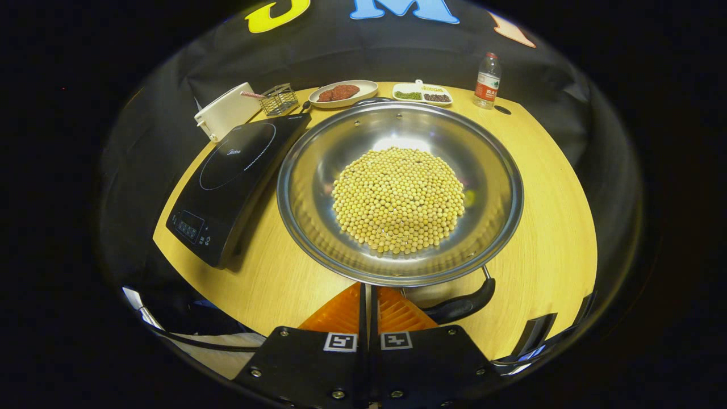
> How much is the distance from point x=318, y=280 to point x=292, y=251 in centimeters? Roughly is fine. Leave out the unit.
6
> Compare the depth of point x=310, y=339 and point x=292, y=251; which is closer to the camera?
point x=310, y=339
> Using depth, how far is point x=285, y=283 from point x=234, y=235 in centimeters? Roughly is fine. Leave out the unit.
10
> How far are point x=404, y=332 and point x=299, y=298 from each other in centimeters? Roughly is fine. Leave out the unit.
17
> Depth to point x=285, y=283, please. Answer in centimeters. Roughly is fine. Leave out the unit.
20
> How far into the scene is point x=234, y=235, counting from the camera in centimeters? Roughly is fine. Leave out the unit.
20
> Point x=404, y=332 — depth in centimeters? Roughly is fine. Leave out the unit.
7
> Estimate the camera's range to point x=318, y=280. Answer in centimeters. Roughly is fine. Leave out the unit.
20
